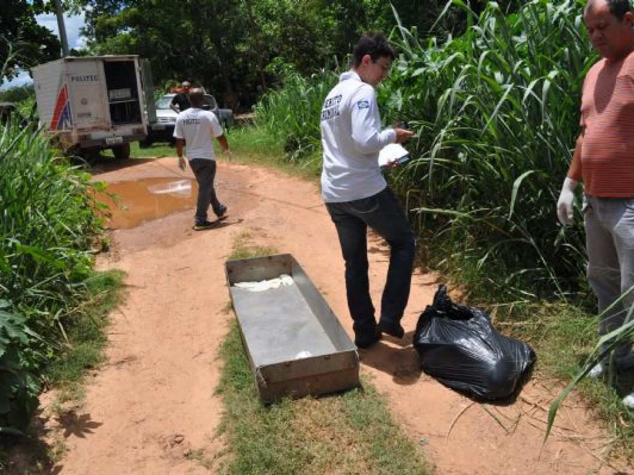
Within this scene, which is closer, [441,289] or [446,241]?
[441,289]

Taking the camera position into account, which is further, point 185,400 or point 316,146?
point 316,146

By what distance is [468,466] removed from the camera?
2723mm

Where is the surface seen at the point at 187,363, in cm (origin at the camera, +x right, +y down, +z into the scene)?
(-82, 80, 384)

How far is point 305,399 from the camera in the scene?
3.09 m

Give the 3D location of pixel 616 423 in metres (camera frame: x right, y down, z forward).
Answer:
(1.39, 0.86, 2.85)

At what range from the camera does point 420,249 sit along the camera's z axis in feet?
17.0

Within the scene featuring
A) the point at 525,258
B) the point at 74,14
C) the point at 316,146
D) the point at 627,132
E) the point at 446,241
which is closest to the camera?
the point at 627,132

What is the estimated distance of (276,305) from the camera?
433 cm

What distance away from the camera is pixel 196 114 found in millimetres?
6539

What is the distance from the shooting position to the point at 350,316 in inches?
169

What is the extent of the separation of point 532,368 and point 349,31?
39.4ft

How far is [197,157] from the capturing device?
259 inches

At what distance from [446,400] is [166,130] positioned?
46.2 ft

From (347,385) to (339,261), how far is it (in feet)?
7.48

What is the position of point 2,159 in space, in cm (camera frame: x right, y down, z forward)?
(-207, -51, 394)

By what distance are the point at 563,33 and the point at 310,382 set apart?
2.70m

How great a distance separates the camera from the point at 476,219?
13.8ft

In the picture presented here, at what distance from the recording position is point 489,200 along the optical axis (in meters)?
4.32

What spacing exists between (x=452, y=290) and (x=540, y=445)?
5.78 feet

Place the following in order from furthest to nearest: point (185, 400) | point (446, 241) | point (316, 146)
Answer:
point (316, 146), point (446, 241), point (185, 400)

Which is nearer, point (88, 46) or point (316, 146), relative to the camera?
point (316, 146)

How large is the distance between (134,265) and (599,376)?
4026mm
